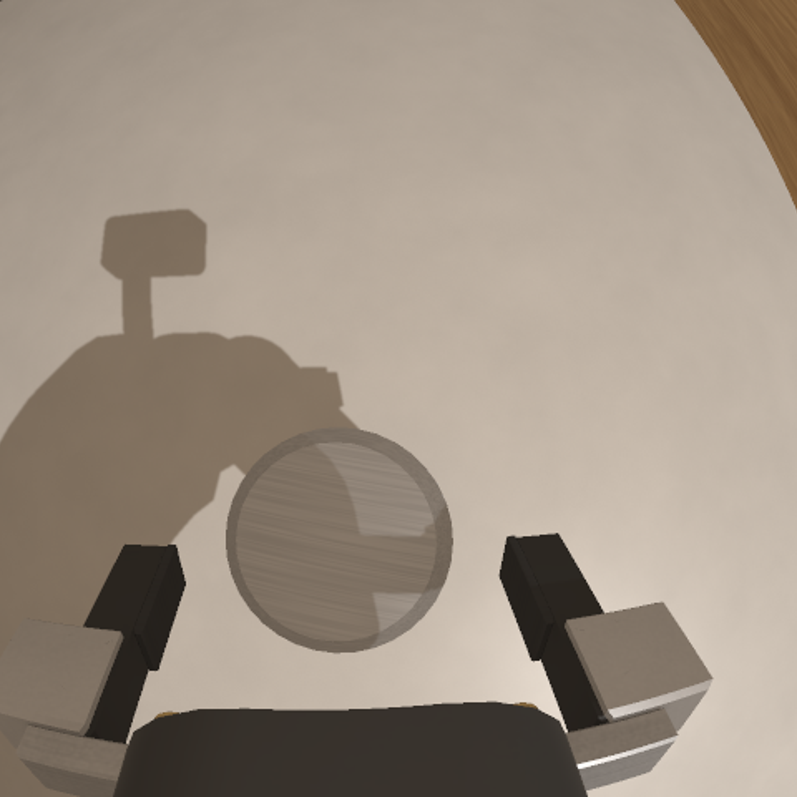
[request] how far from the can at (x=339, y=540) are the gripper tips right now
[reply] 1.3 cm
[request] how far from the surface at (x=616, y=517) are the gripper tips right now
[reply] 18.9 cm
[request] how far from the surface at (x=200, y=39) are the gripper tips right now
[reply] 40.9 cm
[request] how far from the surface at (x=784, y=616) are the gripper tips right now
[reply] 28.8 cm
